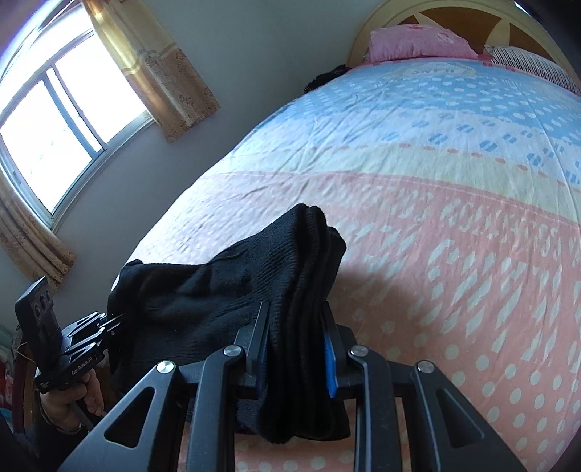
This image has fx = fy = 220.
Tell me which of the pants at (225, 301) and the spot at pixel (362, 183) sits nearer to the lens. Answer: The pants at (225, 301) is closest.
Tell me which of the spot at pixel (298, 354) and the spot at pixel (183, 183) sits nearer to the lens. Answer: The spot at pixel (298, 354) is closest.
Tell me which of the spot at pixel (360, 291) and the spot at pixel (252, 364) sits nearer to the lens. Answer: The spot at pixel (252, 364) is closest.
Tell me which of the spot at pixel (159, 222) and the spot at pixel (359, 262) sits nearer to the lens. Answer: The spot at pixel (359, 262) is closest.
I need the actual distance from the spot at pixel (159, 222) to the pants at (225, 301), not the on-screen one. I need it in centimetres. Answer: About 42.1 centimetres.
